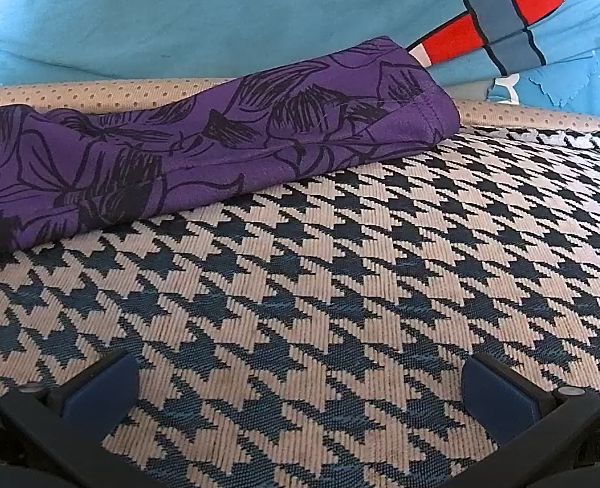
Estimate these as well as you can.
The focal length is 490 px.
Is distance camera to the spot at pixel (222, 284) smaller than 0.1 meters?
no
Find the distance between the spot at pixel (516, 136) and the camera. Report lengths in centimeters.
approximately 32.0 centimeters
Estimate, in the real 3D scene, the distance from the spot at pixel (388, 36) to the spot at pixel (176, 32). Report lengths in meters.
approximately 0.148 meters
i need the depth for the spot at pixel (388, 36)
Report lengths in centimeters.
approximately 32.0 centimeters
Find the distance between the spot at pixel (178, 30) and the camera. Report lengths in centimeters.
approximately 31.7 centimeters
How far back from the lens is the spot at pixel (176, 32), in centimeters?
approximately 31.7 centimeters
